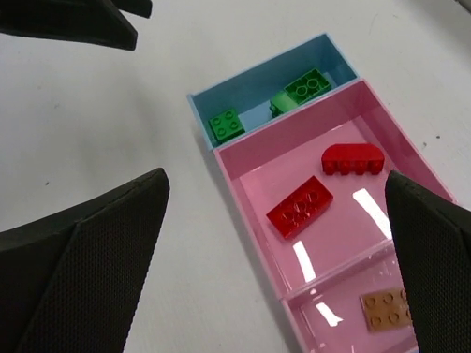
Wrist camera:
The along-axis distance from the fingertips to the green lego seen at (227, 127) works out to 19.4 centimetres.
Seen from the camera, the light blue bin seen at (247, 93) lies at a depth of 42.7 centimetres.
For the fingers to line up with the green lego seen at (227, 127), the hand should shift 6.8 centimetres left.
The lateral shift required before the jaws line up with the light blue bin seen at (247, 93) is 4.5 centimetres left.
